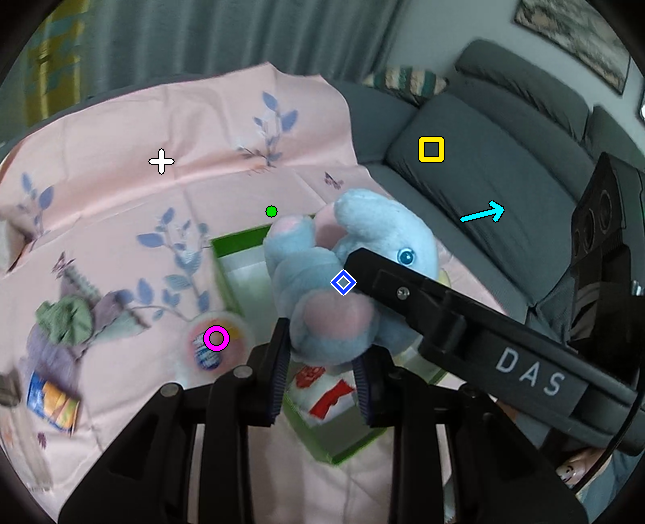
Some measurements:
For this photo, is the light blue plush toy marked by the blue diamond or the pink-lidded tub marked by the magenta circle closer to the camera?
light blue plush toy

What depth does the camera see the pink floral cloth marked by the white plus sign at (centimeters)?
41.0

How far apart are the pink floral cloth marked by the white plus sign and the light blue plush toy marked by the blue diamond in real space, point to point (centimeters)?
51.2

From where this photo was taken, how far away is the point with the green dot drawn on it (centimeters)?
44.1

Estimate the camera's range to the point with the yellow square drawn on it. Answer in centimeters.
65.7

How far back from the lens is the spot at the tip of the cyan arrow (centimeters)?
54.3

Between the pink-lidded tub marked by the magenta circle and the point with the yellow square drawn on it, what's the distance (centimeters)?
76.1

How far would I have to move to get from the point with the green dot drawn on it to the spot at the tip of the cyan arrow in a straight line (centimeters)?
60.0

